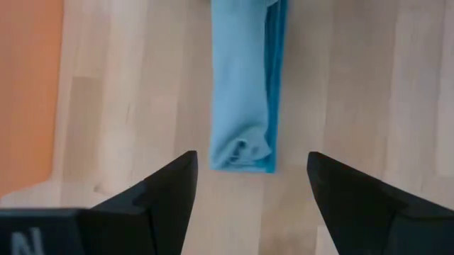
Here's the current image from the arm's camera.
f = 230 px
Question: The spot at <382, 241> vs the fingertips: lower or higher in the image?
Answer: Lower

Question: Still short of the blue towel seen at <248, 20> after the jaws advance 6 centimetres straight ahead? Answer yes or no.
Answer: Yes

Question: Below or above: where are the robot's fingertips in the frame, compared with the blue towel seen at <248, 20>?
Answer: Below

